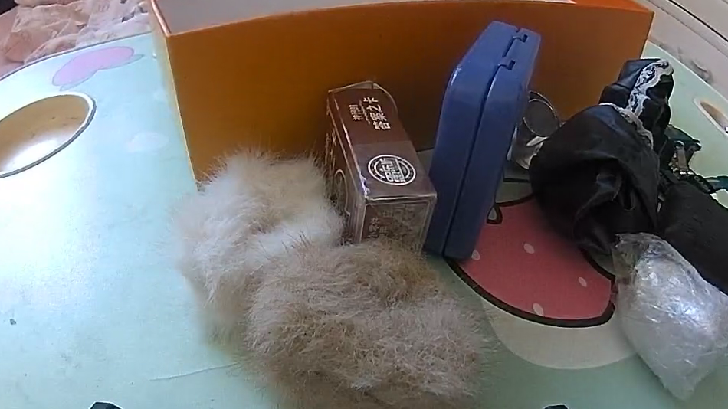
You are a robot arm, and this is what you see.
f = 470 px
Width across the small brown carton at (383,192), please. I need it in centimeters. 2.6 cm
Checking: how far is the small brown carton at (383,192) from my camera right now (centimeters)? 11.3 cm
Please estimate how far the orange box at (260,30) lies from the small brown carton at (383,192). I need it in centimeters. 6.5 cm
